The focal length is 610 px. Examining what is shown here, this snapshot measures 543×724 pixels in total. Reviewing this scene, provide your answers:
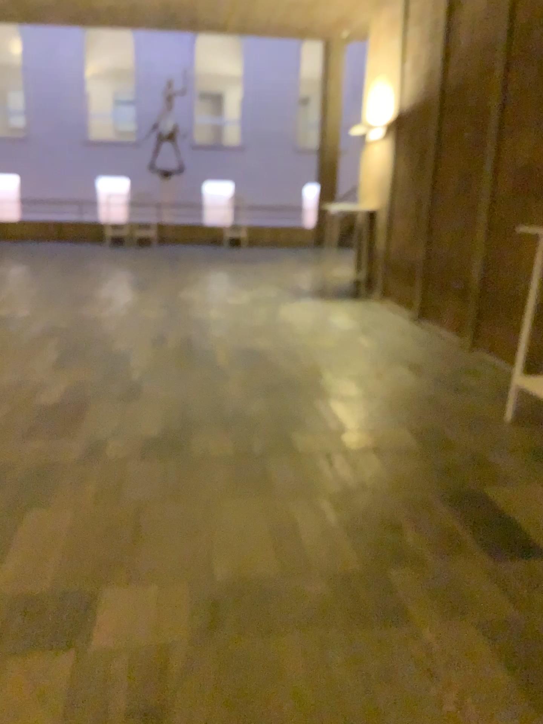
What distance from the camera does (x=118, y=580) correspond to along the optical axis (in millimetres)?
2172

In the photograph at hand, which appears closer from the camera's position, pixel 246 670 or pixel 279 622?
pixel 246 670

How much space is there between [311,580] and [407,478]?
100 centimetres

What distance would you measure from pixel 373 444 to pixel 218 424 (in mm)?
922

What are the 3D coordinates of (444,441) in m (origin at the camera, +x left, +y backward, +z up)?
(-0.99, -3.51, -0.50)

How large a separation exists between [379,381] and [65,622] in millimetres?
3094

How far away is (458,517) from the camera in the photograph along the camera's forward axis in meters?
2.68

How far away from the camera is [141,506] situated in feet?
8.80

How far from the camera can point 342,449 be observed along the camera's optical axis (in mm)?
3350

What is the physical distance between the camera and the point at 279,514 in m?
2.65

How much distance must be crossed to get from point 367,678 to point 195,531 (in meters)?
0.95

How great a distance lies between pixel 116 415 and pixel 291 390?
4.10ft

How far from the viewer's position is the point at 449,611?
6.80 ft

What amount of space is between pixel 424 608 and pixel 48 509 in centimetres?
158

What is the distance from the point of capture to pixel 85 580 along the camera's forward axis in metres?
2.17

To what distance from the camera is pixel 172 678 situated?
175cm

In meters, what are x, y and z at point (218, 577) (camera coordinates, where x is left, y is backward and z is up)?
(0.19, -2.21, -0.80)

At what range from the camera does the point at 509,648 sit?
1.91 meters

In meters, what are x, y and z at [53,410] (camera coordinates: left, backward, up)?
(1.34, -3.80, -0.35)
